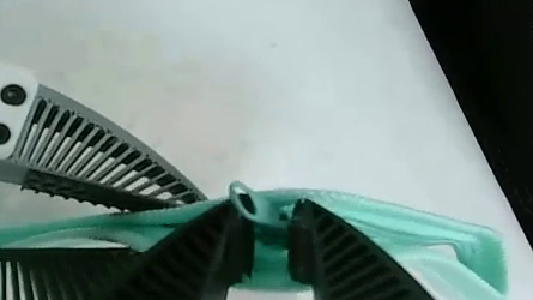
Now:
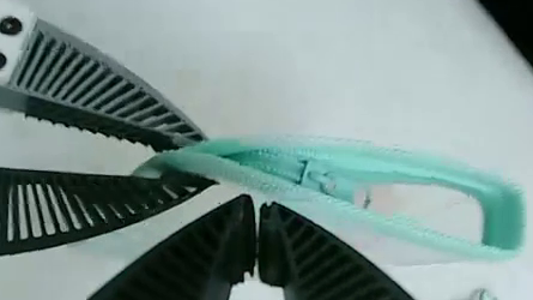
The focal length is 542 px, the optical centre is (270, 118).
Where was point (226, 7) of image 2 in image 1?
[162, 14]
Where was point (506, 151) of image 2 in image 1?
[433, 212]
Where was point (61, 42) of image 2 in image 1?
moved
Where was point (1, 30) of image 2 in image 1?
moved
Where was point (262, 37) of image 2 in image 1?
[198, 54]
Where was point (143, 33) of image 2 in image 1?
[57, 29]
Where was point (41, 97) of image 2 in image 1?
moved
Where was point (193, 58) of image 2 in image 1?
[114, 67]
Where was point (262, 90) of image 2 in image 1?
[189, 115]
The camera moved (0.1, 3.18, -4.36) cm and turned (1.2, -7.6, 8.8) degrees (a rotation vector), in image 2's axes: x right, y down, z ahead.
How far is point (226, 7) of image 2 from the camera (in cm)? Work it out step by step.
Match in image 1: (162, 14)
Lens distortion: small
Without the rotation = (162, 14) rotated by (-1.2, 7.6, -8.8) degrees = (222, 39)
Parallax in y = 39 - 7 = 32 px
Pixels from centre = 39 - 118 = -79 px
Depth = (focal length * move down - pixels from centre * move ahead) / parallax = (542 * 3.18 - (-79) * (-4.36)) / 32 = (1723.56 - 344.44) / 32 = 1379.12 / 32 = 43.1 cm
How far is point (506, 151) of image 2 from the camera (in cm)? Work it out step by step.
Match in image 1: (433, 212)
Lens distortion: small
Without the rotation = (433, 212) rotated by (-1.2, 7.6, -8.8) degrees = (530, 196)
Parallax in y = 196 - 151 = 45 px
Pixels from centre = 196 - 118 = 78 px
Depth = (focal length * move down - pixels from centre * move ahead) / parallax = (542 * 3.18 - 78 * (-4.36)) / 45 = (1723.56 - (-340.08)) / 45 = 2063.64 / 45 = 45.9 cm
